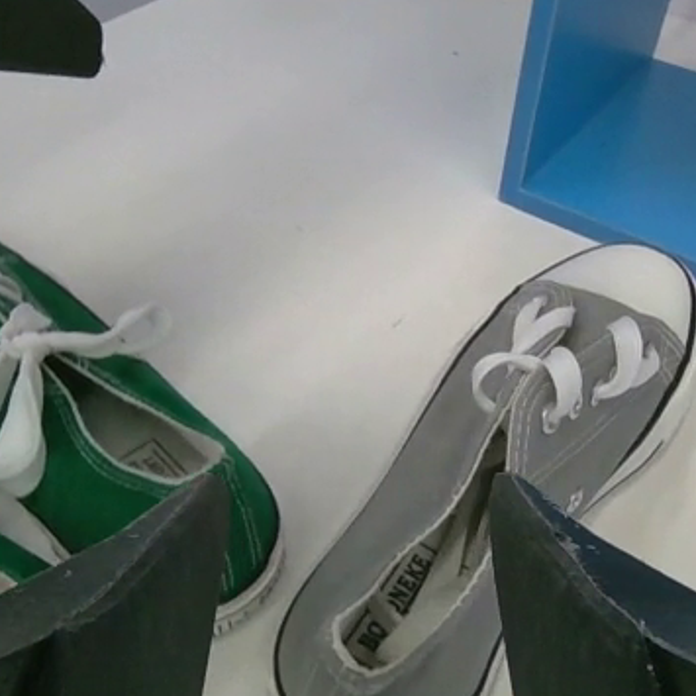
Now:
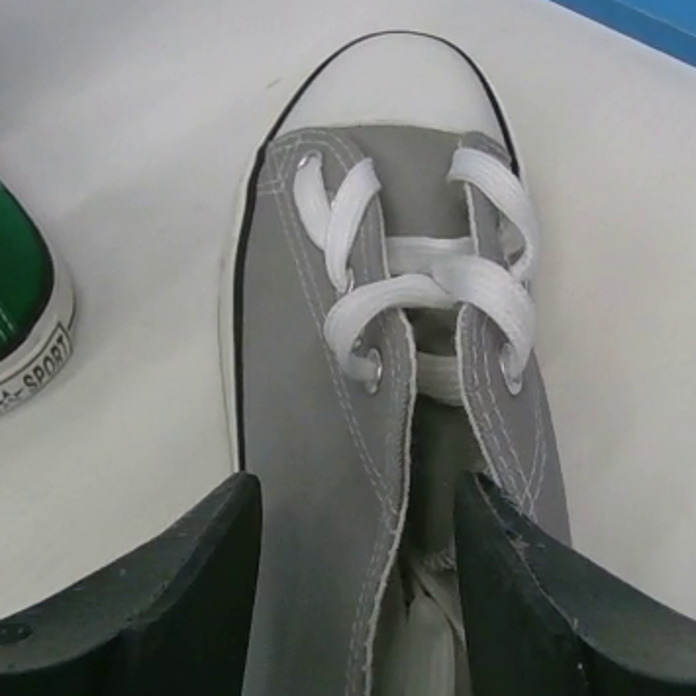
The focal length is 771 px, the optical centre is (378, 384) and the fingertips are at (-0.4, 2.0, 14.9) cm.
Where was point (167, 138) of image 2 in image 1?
[319, 372]
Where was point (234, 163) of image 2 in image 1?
[378, 394]
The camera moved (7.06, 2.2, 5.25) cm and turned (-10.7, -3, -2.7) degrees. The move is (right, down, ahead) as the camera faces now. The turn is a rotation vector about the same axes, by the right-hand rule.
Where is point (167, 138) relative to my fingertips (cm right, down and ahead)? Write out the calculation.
In image 1: (319, 372)
Lens distortion: small
Without the rotation = (319, 372) rotated by (10.7, 3, 2.7) degrees = (363, 224)
Disparity in x = 363 - 167 = 196 px
Pixels from centre = 363 - 378 = -15 px
Depth = (focal length · move right - pixels from centre · move ahead) / disparity = (771 · 7.06 - (-15) · 5.25) / 196 = (5443.26 - (-78.75)) / 196 = 5522.01 / 196 = 28.2 cm
Right of the camera = (x - centre x) · depth / focal length = (167 - 378) · 28.2 / 771 = -7.7 cm
Down from the camera = (y - centre y) · depth / focal length = (138 - 384) · 28.2 / 771 = -9.0 cm
From the fingertips = (right, down, depth) - fingertips = (-7.7, -9.0, 28.2) - (-0.4, 2.0, 14.9) = (-7.3, -11.0, 13.3) cm
Between the fingers? no
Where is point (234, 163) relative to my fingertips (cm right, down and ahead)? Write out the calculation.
In image 1: (378, 394)
Lens distortion: small
Without the rotation = (378, 394) rotated by (10.7, 3, 2.7) degrees = (422, 250)
Disparity in x = 422 - 234 = 188 px
Pixels from centre = 422 - 378 = 44 px
Depth = (focal length · move right - pixels from centre · move ahead) / disparity = (771 · 7.06 - 44 · 5.25) / 188 = (5443.26 - 231) / 188 = 5212.26 / 188 = 27.7 cm
Right of the camera = (x - centre x) · depth / focal length = (234 - 378) · 27.7 / 771 = -5.2 cm
Down from the camera = (y - centre y) · depth / focal length = (163 - 384) · 27.7 / 771 = -7.9 cm
From the fingertips = (right, down, depth) - fingertips = (-5.2, -7.9, 27.7) - (-0.4, 2.0, 14.9) = (-4.8, -9.9, 12.8) cm
Between the fingers? no
